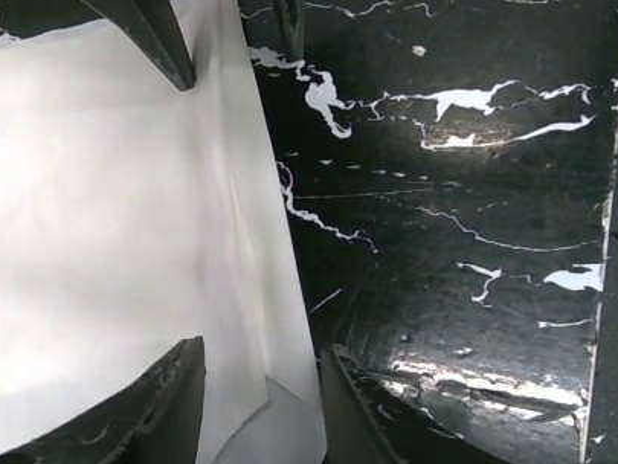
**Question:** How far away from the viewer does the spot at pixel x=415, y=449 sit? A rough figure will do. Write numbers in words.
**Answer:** Three inches

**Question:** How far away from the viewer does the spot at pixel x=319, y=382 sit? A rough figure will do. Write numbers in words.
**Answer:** Six inches

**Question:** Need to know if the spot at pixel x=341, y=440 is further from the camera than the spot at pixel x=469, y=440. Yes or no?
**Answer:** No

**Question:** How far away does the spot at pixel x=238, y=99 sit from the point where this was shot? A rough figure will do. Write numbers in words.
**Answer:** Seven inches

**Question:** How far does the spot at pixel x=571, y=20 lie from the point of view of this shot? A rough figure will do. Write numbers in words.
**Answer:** Seven inches

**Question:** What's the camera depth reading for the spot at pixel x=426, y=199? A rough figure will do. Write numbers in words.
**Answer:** Six inches

